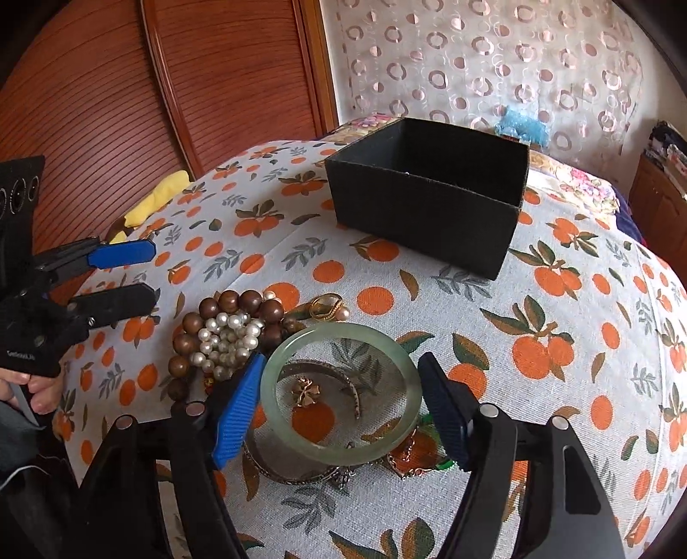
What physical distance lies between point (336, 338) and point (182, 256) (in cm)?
17.7

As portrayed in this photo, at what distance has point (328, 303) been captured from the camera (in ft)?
0.517

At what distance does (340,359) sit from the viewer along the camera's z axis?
13.5 centimetres

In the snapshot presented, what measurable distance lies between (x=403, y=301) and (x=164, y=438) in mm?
136

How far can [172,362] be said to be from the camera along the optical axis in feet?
0.410

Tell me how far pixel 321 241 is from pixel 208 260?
0.100 metres

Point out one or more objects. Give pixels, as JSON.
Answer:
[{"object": "jade bangle", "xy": [341, 394]}]

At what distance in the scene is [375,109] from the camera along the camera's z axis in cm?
178.6

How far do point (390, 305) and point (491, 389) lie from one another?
74 mm

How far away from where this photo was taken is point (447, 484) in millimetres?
86

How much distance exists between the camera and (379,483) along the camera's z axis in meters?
0.092

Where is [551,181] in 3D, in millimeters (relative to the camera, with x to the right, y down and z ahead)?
(844, -439, 752)

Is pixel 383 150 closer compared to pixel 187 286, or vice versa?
pixel 187 286

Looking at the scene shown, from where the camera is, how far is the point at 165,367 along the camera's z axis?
143 millimetres

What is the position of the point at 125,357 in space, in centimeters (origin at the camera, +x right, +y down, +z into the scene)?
(-17.0, 5.3, 15.1)

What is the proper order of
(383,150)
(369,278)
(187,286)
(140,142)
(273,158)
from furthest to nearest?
(140,142) → (273,158) → (383,150) → (187,286) → (369,278)

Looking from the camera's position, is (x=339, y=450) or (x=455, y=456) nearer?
(x=455, y=456)

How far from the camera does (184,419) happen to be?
6.5 cm
